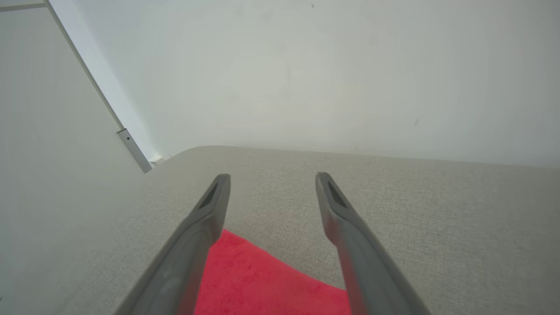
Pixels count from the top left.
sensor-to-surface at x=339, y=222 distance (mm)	80
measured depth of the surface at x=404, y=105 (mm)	430
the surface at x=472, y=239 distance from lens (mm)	183
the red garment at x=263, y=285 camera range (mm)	175
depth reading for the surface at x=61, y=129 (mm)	730
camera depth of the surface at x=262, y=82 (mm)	566
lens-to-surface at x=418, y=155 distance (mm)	465
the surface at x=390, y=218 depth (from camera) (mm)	227
